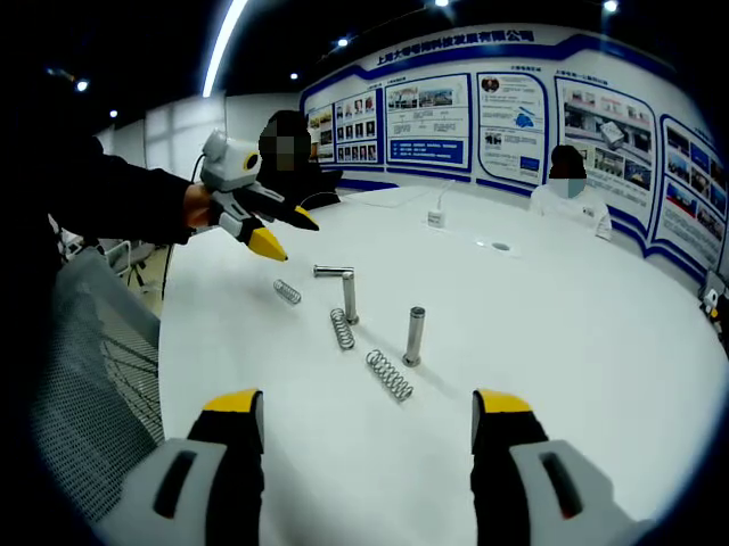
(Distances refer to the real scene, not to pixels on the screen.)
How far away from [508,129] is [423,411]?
227.2 cm

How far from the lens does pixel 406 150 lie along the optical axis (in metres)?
2.491

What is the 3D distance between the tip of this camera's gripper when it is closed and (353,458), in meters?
0.059

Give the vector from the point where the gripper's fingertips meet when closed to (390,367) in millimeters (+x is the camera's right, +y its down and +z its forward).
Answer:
(14, 12, 68)

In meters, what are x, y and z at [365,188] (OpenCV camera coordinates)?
(-0.049, -1.362, 3.325)

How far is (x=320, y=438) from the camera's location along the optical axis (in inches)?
5.60

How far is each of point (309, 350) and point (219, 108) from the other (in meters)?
5.012

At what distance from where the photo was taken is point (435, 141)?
2139 mm

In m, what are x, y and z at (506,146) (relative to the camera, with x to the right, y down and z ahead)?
(1.204, -1.183, 1.598)

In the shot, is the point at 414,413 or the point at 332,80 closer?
the point at 414,413

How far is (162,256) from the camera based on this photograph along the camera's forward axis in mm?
2630

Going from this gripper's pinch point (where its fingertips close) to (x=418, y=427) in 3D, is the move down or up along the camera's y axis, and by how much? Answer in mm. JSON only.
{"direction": "down", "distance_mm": 45}

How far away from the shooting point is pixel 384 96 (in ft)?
7.625

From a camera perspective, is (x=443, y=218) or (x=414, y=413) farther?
(x=443, y=218)

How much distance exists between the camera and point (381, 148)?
276.7 cm

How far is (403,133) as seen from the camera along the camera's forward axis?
7.867 feet

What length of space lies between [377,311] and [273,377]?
0.137 m

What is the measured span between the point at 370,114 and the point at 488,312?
10.735 feet

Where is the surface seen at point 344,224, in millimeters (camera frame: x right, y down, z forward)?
(-59, -140, 577)

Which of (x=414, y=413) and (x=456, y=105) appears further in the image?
(x=456, y=105)

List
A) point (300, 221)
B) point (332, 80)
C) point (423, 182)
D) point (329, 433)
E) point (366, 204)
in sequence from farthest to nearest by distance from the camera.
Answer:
point (332, 80) → point (423, 182) → point (366, 204) → point (300, 221) → point (329, 433)

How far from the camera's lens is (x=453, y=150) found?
2036mm

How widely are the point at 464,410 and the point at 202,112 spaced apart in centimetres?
511.8

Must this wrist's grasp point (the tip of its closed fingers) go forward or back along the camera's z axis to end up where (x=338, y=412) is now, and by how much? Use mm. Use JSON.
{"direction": "forward", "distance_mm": 37}

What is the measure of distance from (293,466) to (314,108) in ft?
15.660

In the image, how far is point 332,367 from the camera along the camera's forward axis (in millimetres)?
203

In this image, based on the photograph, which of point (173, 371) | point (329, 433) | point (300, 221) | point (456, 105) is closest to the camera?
point (329, 433)
